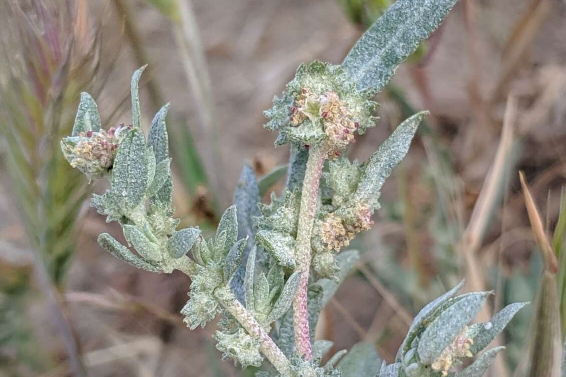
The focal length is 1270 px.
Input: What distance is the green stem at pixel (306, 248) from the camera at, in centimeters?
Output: The range from the camera to the green stem at pixel (306, 248) is 10.4 centimeters.
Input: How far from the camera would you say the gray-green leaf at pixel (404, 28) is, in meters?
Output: The gray-green leaf at pixel (404, 28) is at a depth of 0.105 meters.
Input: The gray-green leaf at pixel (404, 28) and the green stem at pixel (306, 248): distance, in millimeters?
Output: The 3D distance between the gray-green leaf at pixel (404, 28) and the green stem at pixel (306, 248) comes to 20 millimeters.
